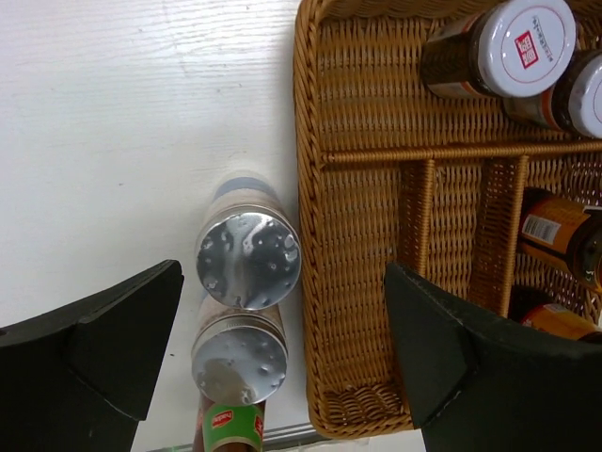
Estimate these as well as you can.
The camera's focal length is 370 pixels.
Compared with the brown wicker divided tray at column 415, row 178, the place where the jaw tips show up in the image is lower.
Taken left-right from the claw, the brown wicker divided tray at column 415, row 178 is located 0.109 m to the right.
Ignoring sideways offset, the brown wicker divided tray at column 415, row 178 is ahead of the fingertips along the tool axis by 0.154 m.
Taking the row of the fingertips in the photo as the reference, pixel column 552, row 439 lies below it.
